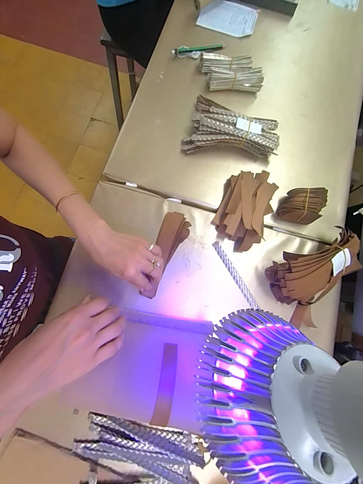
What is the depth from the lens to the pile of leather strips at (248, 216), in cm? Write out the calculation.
Edge pixels: (265, 171), (236, 252)
Real span parallel to the image plane ≈ 17.2 cm
Span in the image = √((265 − 236)² + (252 − 171)²) = 86 px
Focal length ≈ 190 px
Depth = focal length × real span ÷ span in the image = 190 × 17.2 ÷ 86 = 38.0 cm
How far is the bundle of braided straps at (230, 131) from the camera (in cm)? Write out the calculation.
Edge pixels: (192, 120), (277, 149)
Real span parallel to the image plane ≈ 19.4 cm
Span in the image = √((277 − 192)² + (149 − 120)²) = 90 px
Depth = focal length × real span ÷ span in the image = 190 × 19.4 ÷ 90 = 41.0 cm
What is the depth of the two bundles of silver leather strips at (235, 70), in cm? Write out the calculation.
Edge pixels: (198, 70), (264, 74)
Real span parallel to the image plane ≈ 15.0 cm
Span in the image = √((264 − 198)² + (74 − 70)²) = 66 px
Depth = focal length × real span ÷ span in the image = 190 × 15.0 ÷ 66 = 43.2 cm
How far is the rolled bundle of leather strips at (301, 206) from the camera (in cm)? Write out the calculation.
Edge pixels: (277, 206), (325, 206)
Real span parallel to the image plane ≈ 9.7 cm
Span in the image = 325 − 277 = 48 px
Depth = focal length × real span ÷ span in the image = 190 × 9.7 ÷ 48 = 38.4 cm
